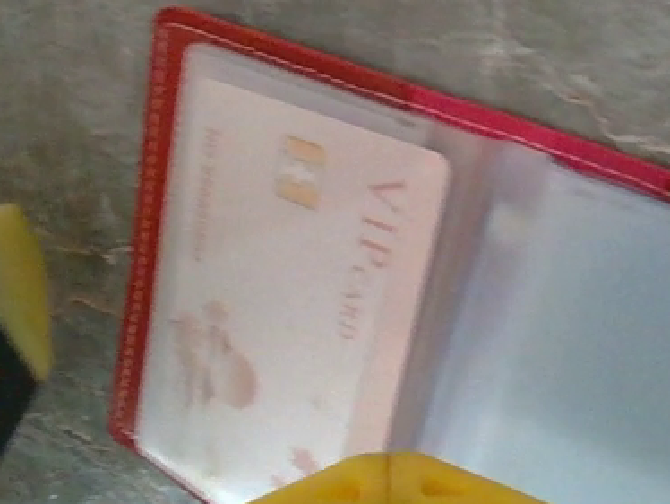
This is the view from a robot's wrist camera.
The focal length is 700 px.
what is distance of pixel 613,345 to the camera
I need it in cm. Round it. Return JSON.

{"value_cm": 11}

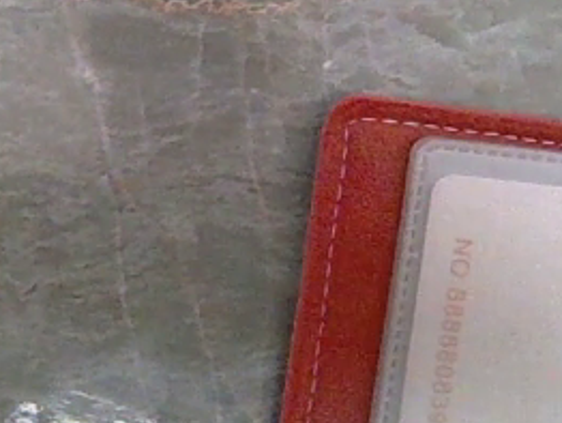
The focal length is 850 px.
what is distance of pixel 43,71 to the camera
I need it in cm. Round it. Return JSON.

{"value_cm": 12}

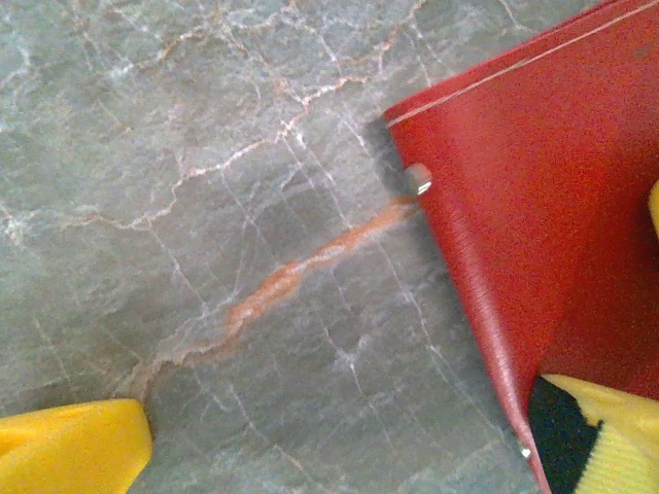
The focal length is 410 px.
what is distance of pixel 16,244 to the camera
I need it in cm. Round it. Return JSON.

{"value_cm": 9}

